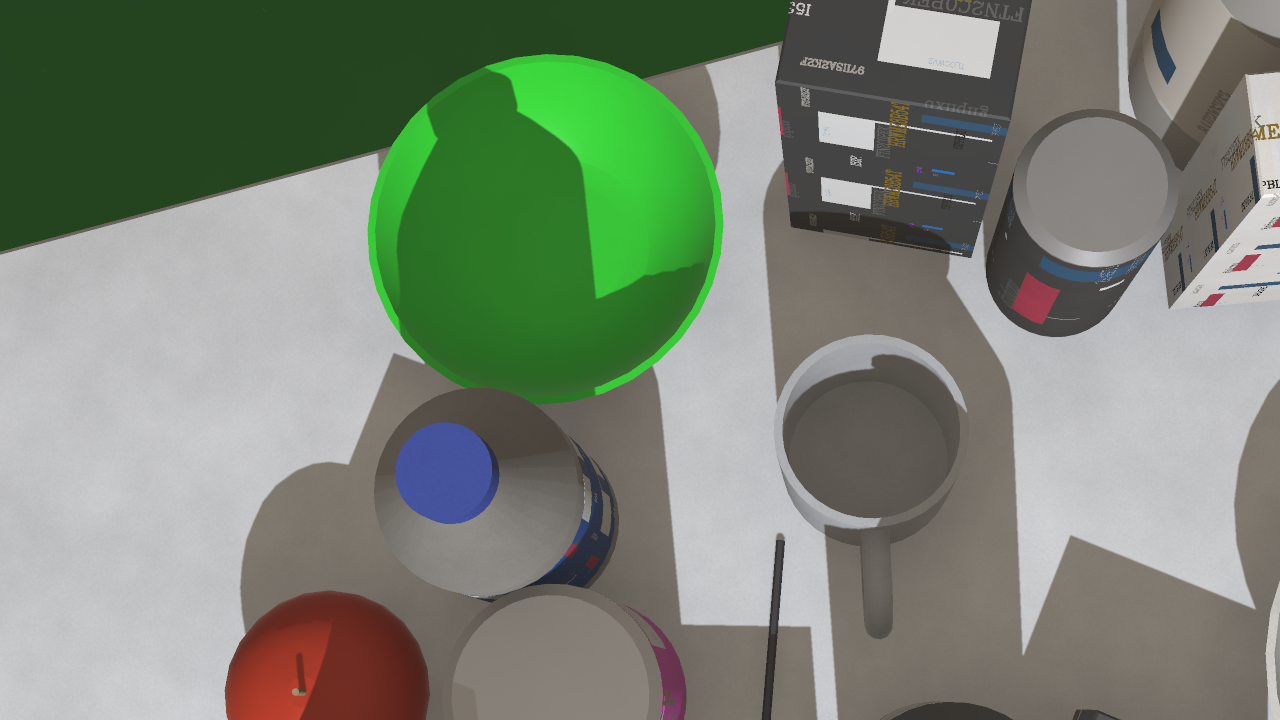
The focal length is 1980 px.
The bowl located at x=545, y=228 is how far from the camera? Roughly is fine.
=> around 31 in
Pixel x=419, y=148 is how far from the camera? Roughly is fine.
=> around 30 in
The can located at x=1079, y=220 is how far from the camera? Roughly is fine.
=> around 25 in
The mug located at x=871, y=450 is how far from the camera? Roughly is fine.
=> around 30 in
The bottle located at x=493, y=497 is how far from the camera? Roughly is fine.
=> around 24 in
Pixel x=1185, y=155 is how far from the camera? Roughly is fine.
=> around 30 in
